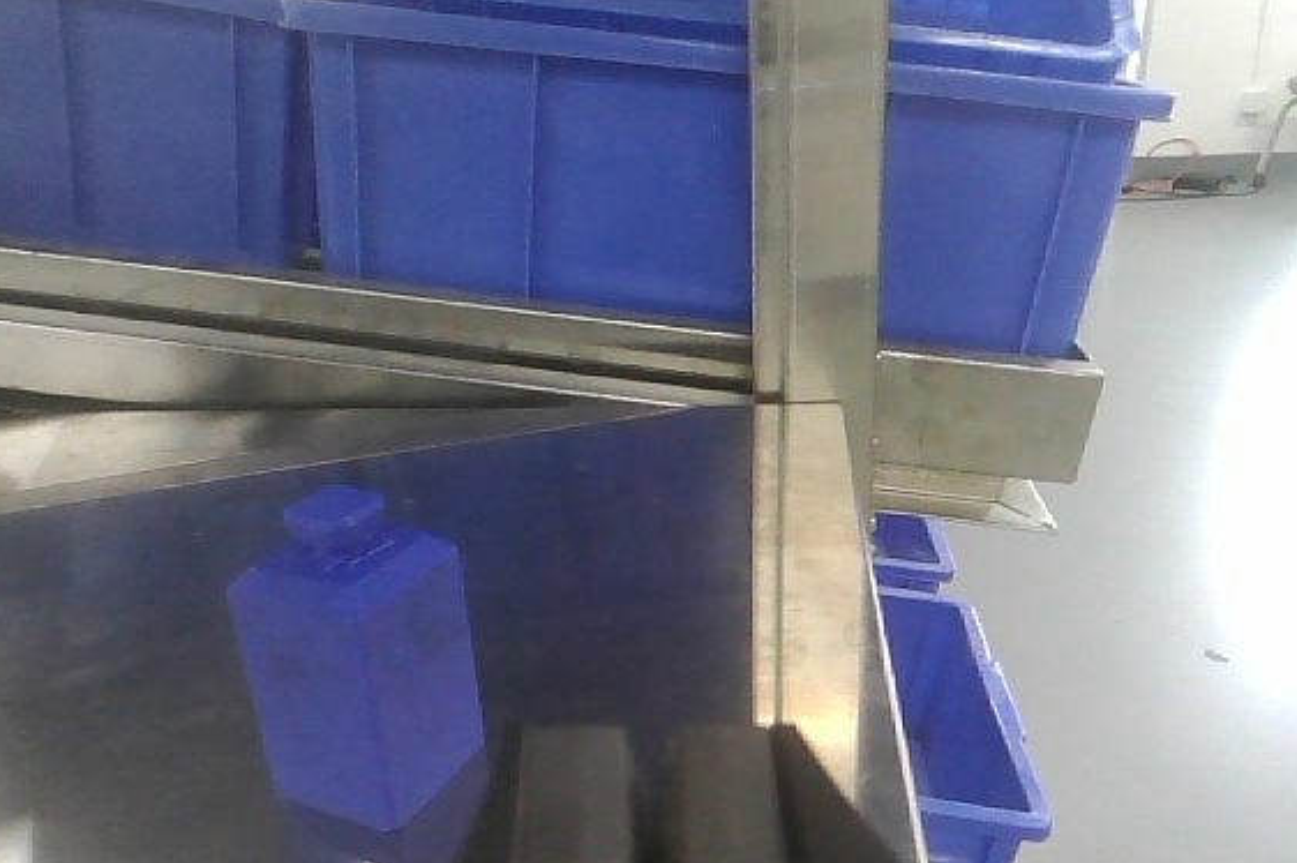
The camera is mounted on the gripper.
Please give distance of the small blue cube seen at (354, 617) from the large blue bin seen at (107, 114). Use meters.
About 0.528 m.
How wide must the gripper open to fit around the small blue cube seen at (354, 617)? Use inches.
About 2.4 in.
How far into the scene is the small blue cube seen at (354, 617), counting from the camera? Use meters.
About 0.292 m.
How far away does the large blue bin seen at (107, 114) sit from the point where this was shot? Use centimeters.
About 68.1 cm.
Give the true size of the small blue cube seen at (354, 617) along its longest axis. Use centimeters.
About 9.4 cm.
